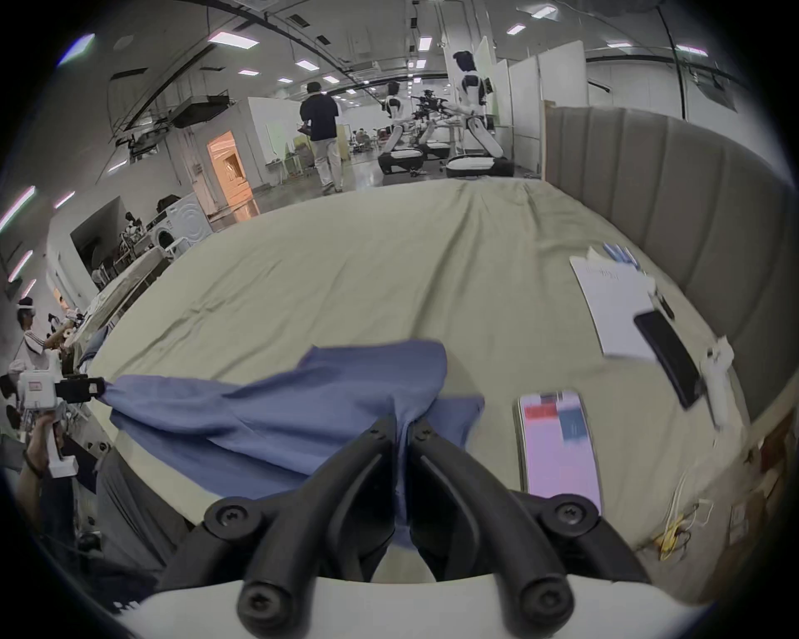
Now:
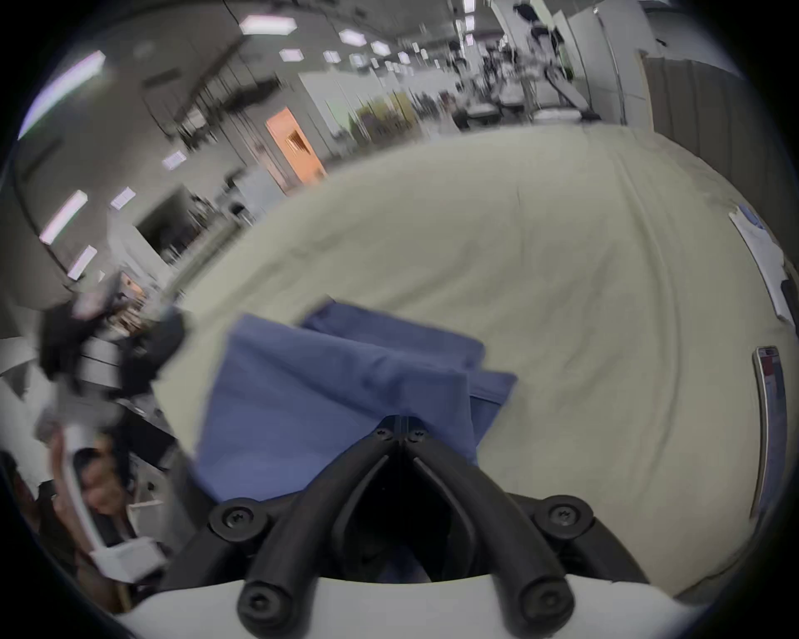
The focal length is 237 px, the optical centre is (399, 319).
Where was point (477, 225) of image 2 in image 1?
[297, 300]
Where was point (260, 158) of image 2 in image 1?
[195, 181]
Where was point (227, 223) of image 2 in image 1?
[154, 251]
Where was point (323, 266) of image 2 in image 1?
[207, 323]
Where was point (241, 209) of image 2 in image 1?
[167, 237]
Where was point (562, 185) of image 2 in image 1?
[379, 258]
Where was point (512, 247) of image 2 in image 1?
[306, 319]
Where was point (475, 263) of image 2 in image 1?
[281, 331]
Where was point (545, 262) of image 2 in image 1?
[319, 331]
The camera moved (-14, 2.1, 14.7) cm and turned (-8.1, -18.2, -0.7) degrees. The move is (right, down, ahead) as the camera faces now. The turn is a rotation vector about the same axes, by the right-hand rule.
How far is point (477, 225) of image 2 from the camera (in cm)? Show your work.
In image 1: (297, 300)
Lens distortion: too large to triangulate
Depth ~ 25.9 cm
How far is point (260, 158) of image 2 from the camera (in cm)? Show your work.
In image 1: (195, 181)
Lens distortion: too large to triangulate
Depth ~ 552.4 cm
